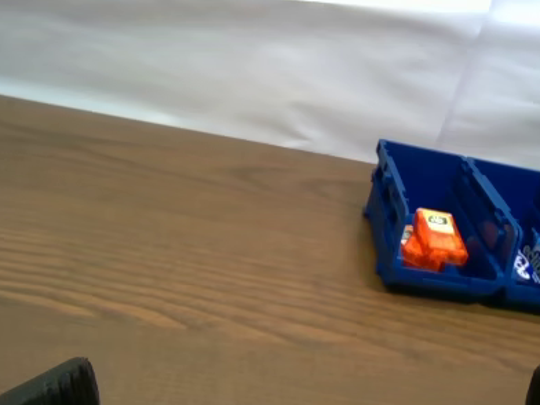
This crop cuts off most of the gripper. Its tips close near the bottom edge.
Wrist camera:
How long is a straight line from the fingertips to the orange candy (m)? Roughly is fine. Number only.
0.33

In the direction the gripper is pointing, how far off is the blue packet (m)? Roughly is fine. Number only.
0.32

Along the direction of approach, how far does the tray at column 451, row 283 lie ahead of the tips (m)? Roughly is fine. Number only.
0.26

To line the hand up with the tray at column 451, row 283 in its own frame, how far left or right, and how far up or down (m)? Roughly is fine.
right by 0.11, down by 0.14

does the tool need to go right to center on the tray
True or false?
true

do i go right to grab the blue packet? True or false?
true

